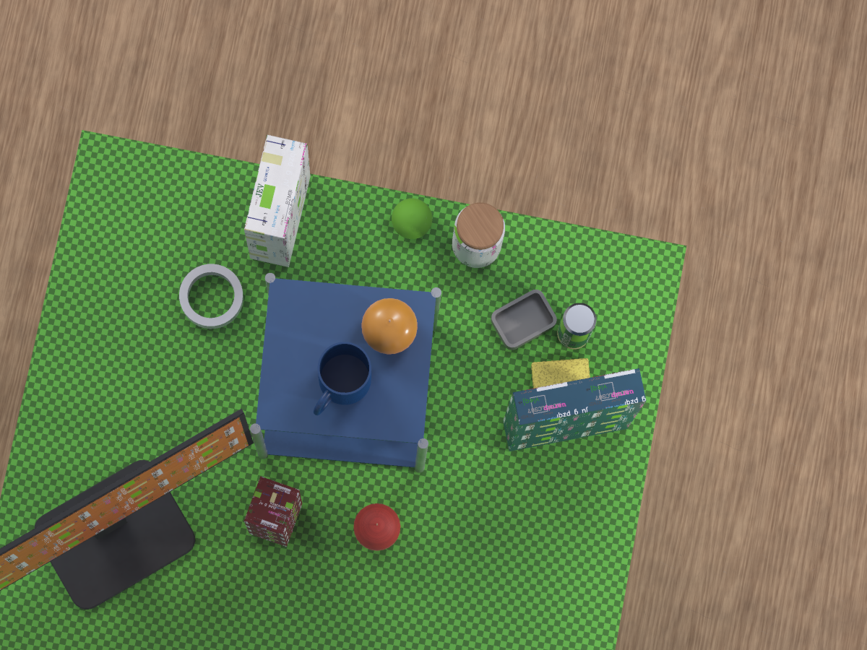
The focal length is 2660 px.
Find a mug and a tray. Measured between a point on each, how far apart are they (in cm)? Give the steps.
Mug: at (343, 375), depth ~ 401.2 cm
Tray: at (523, 319), depth ~ 433.2 cm
Gap across the image ~ 29.5 cm
Depth gap = 433.2 - 401.2 = 32.0 cm
Straight-line distance = sqrt(gap across the image**2 + depth gap**2) = sqrt(29.5**2 + 32.0**2) = 43.5 cm
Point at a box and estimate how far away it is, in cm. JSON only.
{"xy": [573, 409], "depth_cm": 400.6}
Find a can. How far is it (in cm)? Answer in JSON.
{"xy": [576, 326], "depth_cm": 419.9}
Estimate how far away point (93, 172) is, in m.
4.36
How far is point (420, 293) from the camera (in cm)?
404.1
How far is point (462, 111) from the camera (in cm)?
516.3
